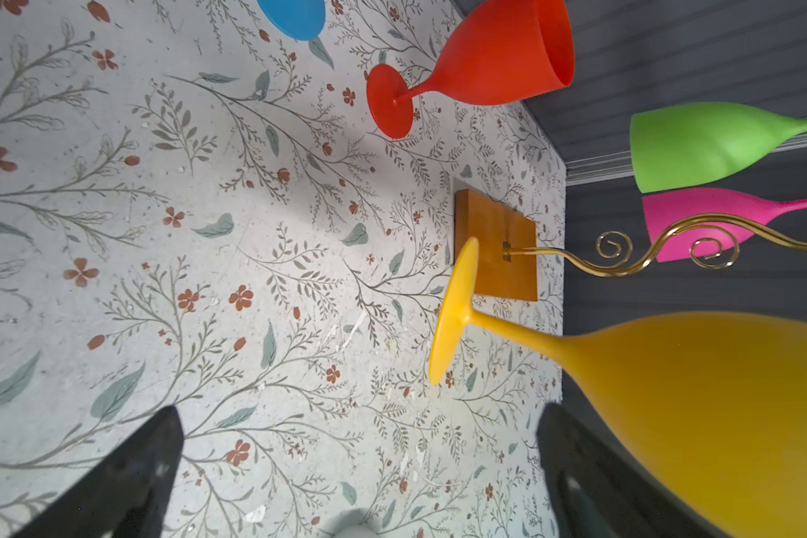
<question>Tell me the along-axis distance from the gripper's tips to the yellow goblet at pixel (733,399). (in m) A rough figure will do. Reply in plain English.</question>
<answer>I'd say 0.02 meters.</answer>
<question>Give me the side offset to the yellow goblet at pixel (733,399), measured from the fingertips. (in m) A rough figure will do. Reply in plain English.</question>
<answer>I'd say 0.13 meters right.</answer>
